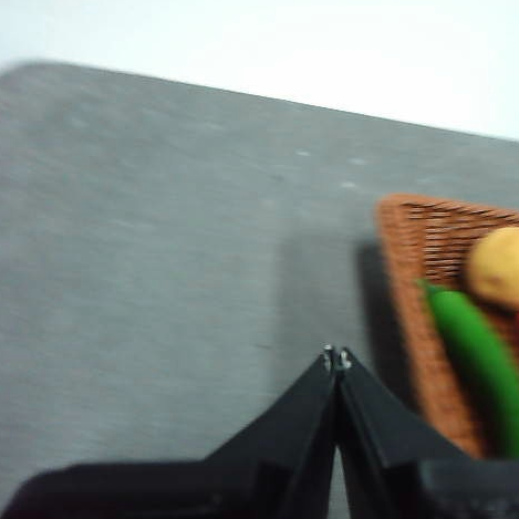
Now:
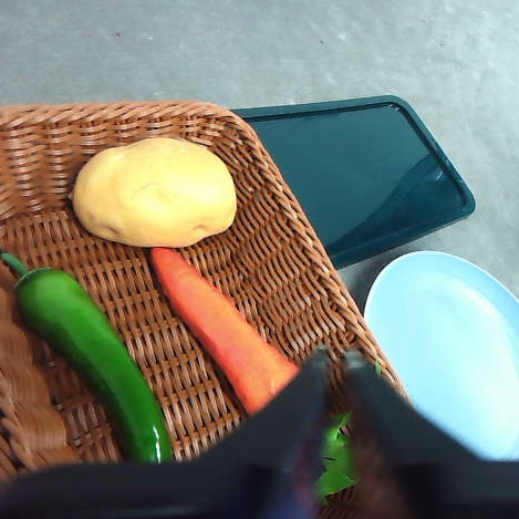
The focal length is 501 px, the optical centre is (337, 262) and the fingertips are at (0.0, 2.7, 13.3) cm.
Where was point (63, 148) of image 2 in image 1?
[463, 234]
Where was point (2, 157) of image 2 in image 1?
[423, 230]
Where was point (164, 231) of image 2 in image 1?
out of view
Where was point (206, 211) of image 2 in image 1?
out of view
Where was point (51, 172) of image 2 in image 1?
[451, 251]
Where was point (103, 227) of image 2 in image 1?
[487, 281]
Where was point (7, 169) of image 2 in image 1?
[423, 241]
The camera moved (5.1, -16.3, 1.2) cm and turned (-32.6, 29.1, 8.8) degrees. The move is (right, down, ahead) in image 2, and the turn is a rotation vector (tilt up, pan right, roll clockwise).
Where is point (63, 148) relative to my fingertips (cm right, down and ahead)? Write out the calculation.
In image 1: (463, 234)
Lens distortion: small
Without the rotation = (463, 234) rotated by (32.6, -29.1, -8.8) degrees = (160, -110)
Parallax in y = -110 − 148 = -258 px
Pixels from centre = -110 − 262 = -372 px
Depth = (focal length × move down − pixels from centre × move ahead) / parallax = (501 × (-16.3) − (-372) × 1.2) / (-258) = (-8166.3 − (-446.4)) / (-258) = -7719.9 / (-258) = 29.9 cm
Right of the camera ≈ -16.2 cm
Down from the camera ≈ -6.8 cm
From the fingertips = (right, down, depth) − fingertips = (-16.2, -6.8, 29.9) − (0.0, 2.7, 13.3) = (-16.2, -9.5, 16.6) cm
Would the fingertips close on that exact spot? no
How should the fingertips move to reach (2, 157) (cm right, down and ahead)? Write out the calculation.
In image 1: (423, 230)
Lens distortion: small
Without the rotation = (423, 230) rotated by (32.6, -29.1, -8.8) degrees = (106, -118)
Parallax in y = -118 − 157 = -275 px
Pixels from centre = -118 − 262 = -380 px
Depth = (focal length × move down − pixels from centre × move ahead) / parallax = (501 × (-16.3) − (-380) × 1.2) / (-275) = (-8166.3 − (-456)) / (-275) = -7710.3 / (-275) = 28.0 cm
Right of the camera = (x − centre x) × depth / focal length = (2 − 337) × 28.0 / 501 = -18.7 cm
Down from the camera = (y − centre y) × depth / focal length = (157 − 262) × 28.0 / 501 = -5.9 cm
From the fingertips = (right, down, depth) − fingertips = (-18.7, -5.9, 28.0) − (0.0, 2.7, 13.3) = (-18.7, -8.6, 14.7) cm
Would the fingertips close on that exact spot? no
